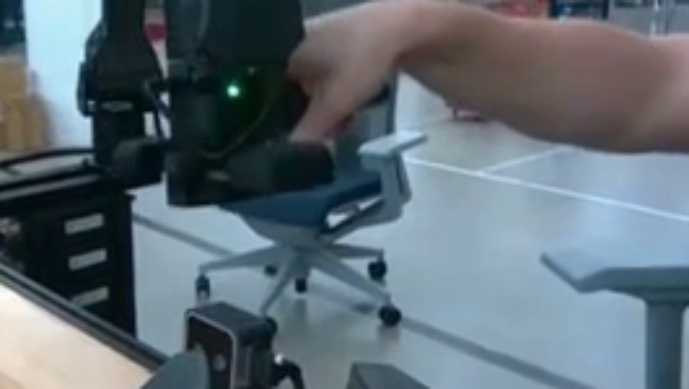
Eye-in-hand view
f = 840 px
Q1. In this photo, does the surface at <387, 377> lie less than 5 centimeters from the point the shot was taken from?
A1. Nope.

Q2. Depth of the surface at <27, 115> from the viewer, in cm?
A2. 349.3 centimeters.

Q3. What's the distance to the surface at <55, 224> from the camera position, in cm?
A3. 86.1 centimeters.

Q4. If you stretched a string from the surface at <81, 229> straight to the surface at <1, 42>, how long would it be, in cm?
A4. 378.8 centimeters.

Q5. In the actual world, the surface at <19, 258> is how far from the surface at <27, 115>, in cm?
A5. 288.5 centimeters.

